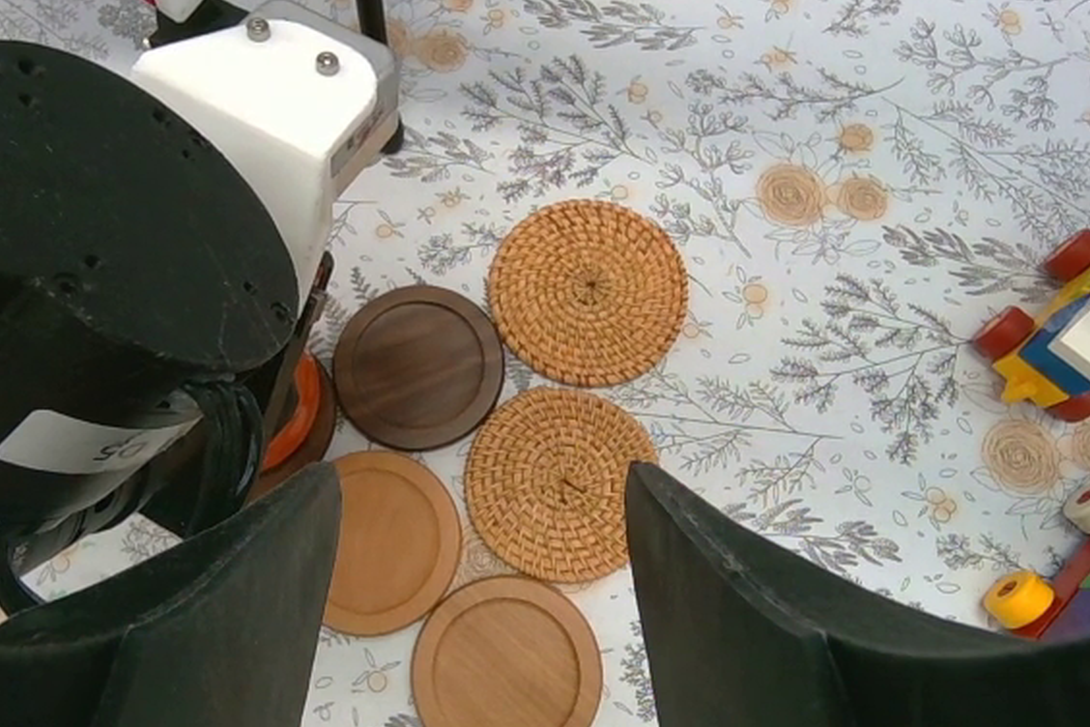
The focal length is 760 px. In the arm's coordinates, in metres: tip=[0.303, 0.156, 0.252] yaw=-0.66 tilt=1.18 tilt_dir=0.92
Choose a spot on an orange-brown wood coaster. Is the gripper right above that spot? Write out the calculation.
Orange-brown wood coaster: at (399, 548)
Spot straight below the gripper: (499, 566)
Gap right in the picture ≈ -0.050 m
Gap up in the picture ≈ 0.008 m
Picture right, in the arm's axes = (cos(yaw), sin(yaw)) = (cos(-0.66), sin(-0.66)) = (0.790, -0.613)
Picture up, in the arm's axes = (-sin(yaw), cos(yaw)) = (0.613, 0.790)
Move = gap right × picture right + gap up × picture up = -0.050 × (0.790, -0.613) + 0.008 × (0.613, 0.790) = (-0.035, 0.037) m
New position = tip + move = (0.303, 0.156) + (-0.035, 0.037) = (0.268, 0.193) m
Length of the move = √((-0.035)² + 0.037²) = 0.051 m
Lined up (within 0.02 m)? 0.051 ≥ 0.02, so no
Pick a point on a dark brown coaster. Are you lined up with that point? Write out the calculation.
Dark brown coaster: at (420, 354)
Spot straight below the gripper: (499, 566)
Gap right in the picture ≈ -0.042 m
Gap up in the picture ≈ 0.108 m
Picture right, in the arm's axes = (cos(yaw), sin(yaw)) = (cos(-0.66), sin(-0.66)) = (0.790, -0.613)
Picture up, in the arm's axes = (-sin(yaw), cos(yaw)) = (0.613, 0.790)
Move = gap right × picture right + gap up × picture up = -0.042 × (0.790, -0.613) + 0.108 × (0.613, 0.790) = (0.033, 0.111) m
New position = tip + move = (0.303, 0.156) + (0.033, 0.111) = (0.336, 0.267) m
Length of the move = √(0.033² + 0.111²) = 0.116 m
Lined up (within 0.02 m)? 0.116 ≥ 0.02, so no
